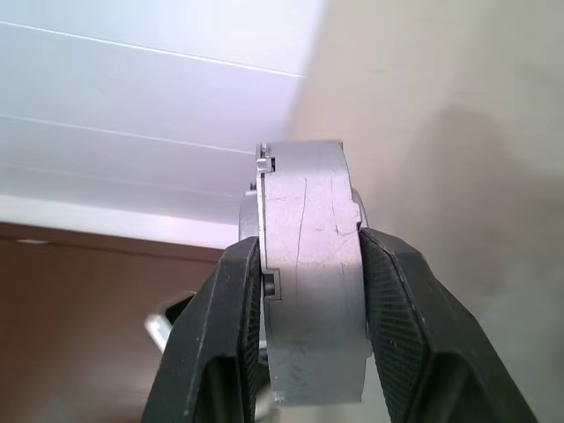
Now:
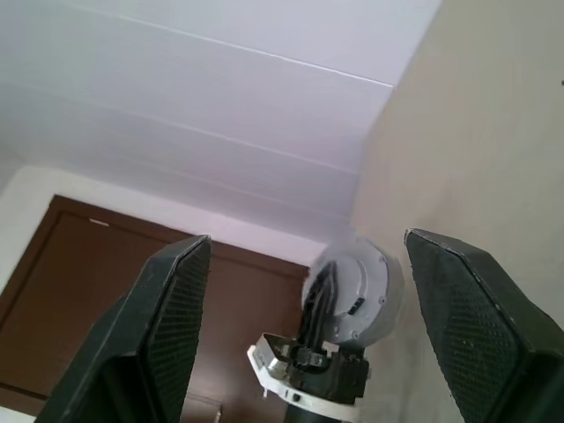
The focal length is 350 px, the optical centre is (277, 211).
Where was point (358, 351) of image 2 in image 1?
moved
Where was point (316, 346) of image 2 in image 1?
moved
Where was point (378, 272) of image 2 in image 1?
hidden
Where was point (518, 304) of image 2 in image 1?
on the gripper
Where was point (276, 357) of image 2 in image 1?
moved
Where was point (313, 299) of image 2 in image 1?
moved
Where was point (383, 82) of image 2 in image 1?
[292, 73]
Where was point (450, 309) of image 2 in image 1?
on the gripper
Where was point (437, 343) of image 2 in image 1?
on the gripper
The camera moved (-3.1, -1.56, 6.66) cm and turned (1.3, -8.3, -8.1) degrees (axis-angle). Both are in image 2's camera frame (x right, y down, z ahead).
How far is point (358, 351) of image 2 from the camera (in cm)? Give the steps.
Same point in image 1: it moved, so can't triangulate
Depth by eye ≈ 26.2 cm
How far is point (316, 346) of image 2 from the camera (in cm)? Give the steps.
Same point in image 1: it moved, so can't triangulate
Depth by eye ≈ 25.7 cm
